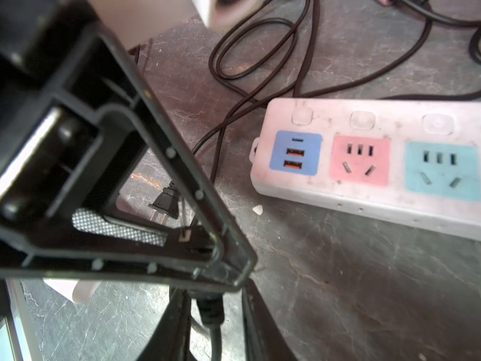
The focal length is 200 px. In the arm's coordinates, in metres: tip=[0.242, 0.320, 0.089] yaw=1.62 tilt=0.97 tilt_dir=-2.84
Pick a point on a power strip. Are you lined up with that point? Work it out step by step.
Power strip: pixel (409, 163)
Spot straight below the gripper: (218, 292)
Gap right in the picture ≈ 0.115 m
Gap up in the picture ≈ 0.068 m
Picture right, in the arm's axes = (cos(yaw), sin(yaw)) = (cos(1.62), sin(1.62)) = (-0.049, 0.999)
Picture up, in the arm's axes = (-sin(yaw), cos(yaw)) = (-0.999, -0.049)
Move = gap right × picture right + gap up × picture up = 0.115 × (-0.049, 0.999) + 0.068 × (-0.999, -0.049) = (-0.074, 0.112) m
Target = tip + move = (0.242, 0.320) + (-0.074, 0.112) = (0.168, 0.432) m
Length of the move = √((-0.074)² + 0.112²) = 0.134 m
Lined up (within 0.02 m)? 0.134 ≥ 0.02, so no
